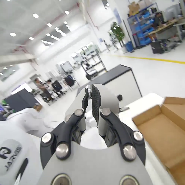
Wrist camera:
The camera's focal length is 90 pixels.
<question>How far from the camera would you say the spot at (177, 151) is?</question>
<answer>38.5cm</answer>
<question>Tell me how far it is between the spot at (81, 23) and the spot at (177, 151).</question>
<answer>732.1cm</answer>
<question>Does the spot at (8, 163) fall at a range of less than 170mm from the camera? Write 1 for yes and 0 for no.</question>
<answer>0</answer>
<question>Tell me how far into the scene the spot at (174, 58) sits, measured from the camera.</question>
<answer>223.1cm</answer>
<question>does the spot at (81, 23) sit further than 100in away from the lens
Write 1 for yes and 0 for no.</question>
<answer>1</answer>
